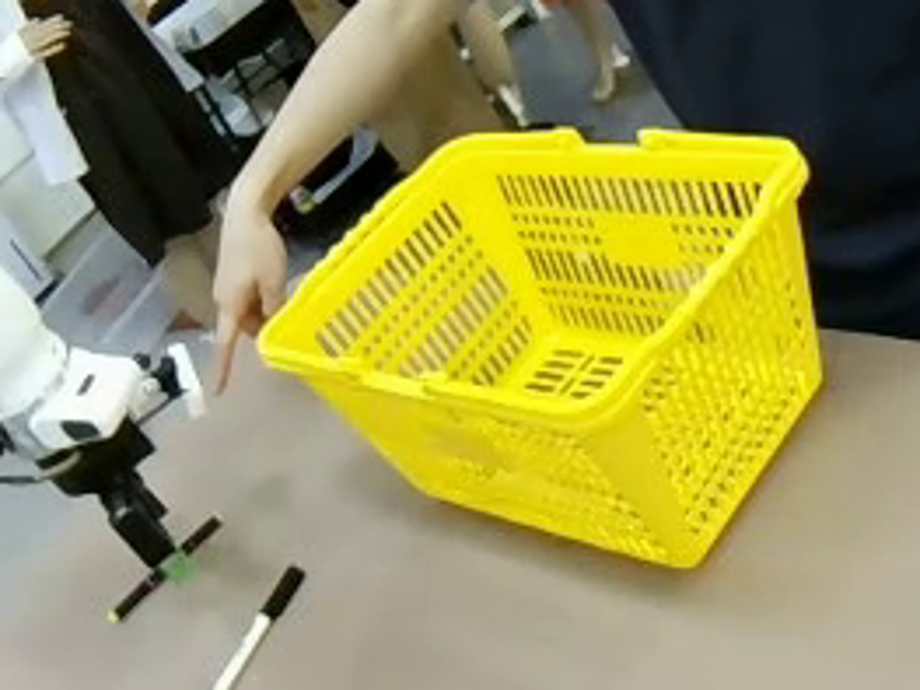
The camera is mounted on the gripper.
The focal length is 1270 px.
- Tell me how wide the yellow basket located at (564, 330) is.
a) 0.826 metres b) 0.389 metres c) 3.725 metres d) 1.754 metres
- b
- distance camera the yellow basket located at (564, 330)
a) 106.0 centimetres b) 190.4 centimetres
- a
